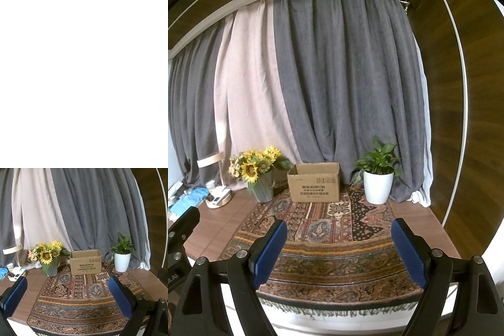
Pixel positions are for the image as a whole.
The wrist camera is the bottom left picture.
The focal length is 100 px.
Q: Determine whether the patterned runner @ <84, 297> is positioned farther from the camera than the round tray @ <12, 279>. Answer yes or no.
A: no
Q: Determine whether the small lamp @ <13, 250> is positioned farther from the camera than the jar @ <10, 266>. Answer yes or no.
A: no
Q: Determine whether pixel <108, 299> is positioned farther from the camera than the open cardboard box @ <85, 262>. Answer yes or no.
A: no
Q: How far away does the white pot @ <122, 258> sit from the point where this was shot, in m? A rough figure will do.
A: About 0.68 metres.
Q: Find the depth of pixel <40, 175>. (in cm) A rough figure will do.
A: Its depth is about 58 centimetres.
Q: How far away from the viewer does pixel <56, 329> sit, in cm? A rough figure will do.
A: That's 31 centimetres.
